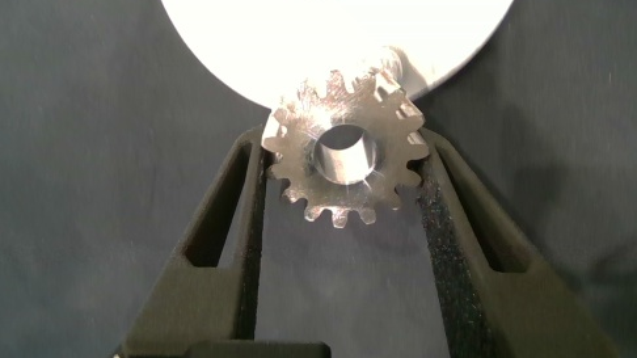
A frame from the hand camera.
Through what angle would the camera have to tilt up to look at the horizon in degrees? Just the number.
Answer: 71
